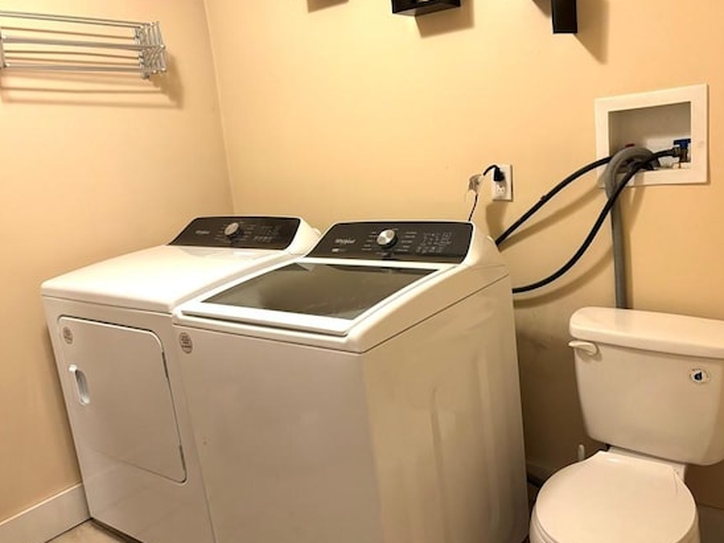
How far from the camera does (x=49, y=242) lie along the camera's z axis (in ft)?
7.14

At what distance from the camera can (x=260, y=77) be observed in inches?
98.7

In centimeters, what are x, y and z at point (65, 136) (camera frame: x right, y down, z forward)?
(-98, -45, 219)

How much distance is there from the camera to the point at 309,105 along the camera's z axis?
238 centimetres

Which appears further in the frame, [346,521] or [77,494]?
[77,494]

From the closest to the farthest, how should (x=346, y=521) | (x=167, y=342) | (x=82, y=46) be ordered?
(x=346, y=521) → (x=167, y=342) → (x=82, y=46)

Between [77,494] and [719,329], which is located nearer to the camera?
[719,329]

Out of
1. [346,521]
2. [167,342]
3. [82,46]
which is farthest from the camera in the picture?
[82,46]

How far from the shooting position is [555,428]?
2053mm

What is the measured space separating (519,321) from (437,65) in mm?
841

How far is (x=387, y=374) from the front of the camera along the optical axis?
1.40 m

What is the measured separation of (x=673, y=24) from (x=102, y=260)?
6.24 feet

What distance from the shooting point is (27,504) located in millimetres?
2180

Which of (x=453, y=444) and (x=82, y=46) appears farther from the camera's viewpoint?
(x=82, y=46)

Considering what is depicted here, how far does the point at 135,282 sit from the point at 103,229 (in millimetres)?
530

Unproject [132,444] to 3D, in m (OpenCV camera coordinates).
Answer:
(-0.69, 0.52, 1.98)

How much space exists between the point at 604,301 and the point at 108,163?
171 cm

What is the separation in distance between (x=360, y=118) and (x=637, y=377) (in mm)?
1232

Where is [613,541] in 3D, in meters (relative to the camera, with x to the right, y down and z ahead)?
(0.53, 0.57, 1.37)

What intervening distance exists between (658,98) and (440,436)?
101cm

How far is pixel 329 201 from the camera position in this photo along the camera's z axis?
2.43 m

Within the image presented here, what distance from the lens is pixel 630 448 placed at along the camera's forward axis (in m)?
1.71

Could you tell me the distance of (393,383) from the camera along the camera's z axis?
1419 millimetres
